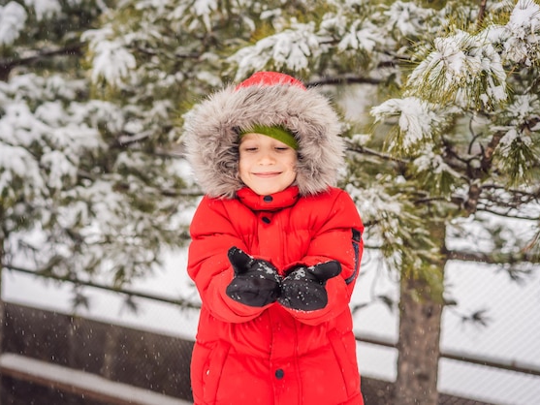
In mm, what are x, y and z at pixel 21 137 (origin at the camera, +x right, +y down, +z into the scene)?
(-1549, -409, 3271)

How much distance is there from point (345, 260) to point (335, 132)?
19.1 inches

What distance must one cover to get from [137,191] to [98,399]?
8.09ft

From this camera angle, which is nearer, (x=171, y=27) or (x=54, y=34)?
(x=171, y=27)

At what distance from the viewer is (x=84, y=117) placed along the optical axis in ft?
11.9

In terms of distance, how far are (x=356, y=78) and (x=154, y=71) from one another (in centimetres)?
138

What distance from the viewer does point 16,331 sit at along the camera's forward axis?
6.07m

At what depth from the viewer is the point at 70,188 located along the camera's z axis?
357 cm

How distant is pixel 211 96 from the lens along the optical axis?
2.02m

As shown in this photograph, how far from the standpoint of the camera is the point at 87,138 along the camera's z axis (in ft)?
11.3

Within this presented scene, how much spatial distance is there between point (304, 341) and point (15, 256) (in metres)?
3.79

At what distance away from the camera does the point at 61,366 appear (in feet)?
18.5

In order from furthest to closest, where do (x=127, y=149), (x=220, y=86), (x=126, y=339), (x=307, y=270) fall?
(x=126, y=339), (x=127, y=149), (x=220, y=86), (x=307, y=270)

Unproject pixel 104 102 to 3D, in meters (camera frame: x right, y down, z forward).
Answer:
(-1.19, -0.72, 3.75)

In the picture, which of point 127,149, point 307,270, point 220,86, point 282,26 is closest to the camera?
point 307,270

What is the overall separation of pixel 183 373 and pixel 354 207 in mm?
3669

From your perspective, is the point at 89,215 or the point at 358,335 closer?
the point at 89,215

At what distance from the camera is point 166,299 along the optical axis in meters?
4.85

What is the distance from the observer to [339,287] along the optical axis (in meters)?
1.59

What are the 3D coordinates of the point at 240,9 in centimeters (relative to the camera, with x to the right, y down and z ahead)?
(-18, -121, 328)

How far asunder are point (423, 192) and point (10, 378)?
5.21 m

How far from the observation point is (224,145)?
6.01 ft
